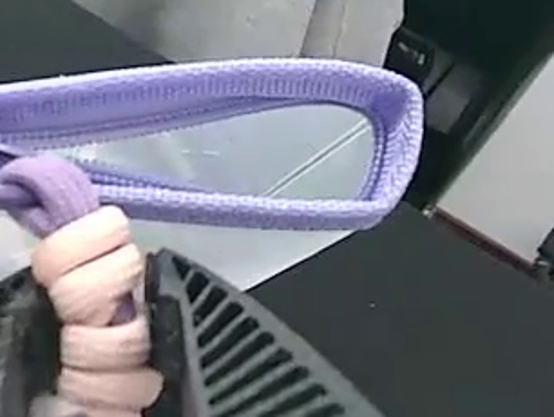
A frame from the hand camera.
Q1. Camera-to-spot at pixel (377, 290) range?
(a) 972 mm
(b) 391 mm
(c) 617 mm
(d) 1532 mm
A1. b

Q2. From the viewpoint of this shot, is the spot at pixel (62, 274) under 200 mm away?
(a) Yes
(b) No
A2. a

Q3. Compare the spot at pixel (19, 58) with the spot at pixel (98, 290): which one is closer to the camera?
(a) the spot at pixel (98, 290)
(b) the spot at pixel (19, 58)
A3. a

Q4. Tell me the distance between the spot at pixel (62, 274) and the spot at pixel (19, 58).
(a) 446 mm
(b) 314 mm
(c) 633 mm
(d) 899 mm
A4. b

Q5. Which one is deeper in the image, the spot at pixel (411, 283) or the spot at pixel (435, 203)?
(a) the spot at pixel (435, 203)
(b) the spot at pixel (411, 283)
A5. a

